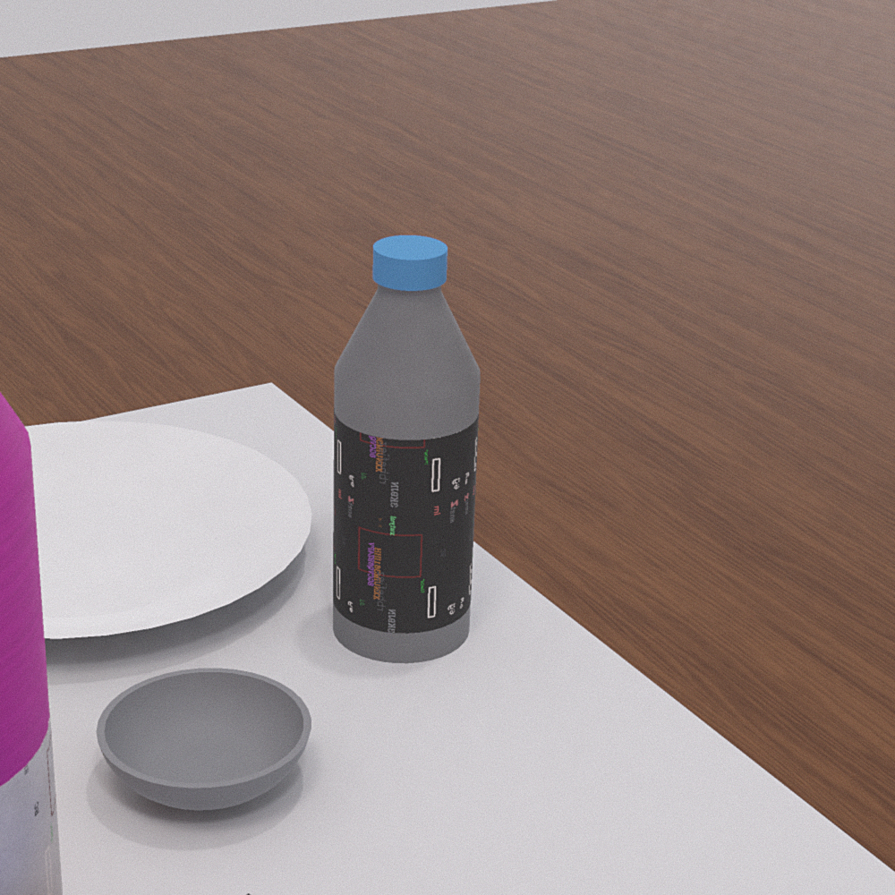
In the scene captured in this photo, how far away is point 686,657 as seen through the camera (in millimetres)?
2419

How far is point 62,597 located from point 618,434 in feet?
7.33

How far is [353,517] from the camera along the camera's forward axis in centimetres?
78.8

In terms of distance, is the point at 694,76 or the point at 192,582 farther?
the point at 694,76

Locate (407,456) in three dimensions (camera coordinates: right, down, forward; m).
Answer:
(-0.016, 0.004, 0.767)

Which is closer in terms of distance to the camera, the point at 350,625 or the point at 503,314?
the point at 350,625

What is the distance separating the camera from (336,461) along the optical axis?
2.595 ft

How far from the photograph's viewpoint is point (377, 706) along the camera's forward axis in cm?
77.8

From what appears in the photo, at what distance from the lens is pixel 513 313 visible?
3498 mm

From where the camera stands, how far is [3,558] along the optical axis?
1.447ft

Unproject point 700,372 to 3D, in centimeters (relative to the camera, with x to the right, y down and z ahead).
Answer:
(43.8, -13.0, 327.1)

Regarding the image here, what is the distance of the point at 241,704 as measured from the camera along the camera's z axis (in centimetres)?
75.2

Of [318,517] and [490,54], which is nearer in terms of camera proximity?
[318,517]

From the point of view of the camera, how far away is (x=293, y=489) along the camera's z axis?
91.0 cm

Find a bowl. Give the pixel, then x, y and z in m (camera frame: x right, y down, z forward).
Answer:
(204,737), at (-0.096, 0.115, 0.747)

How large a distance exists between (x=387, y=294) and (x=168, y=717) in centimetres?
19.0

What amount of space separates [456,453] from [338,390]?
0.06 m

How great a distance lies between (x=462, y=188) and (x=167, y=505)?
10.866 ft
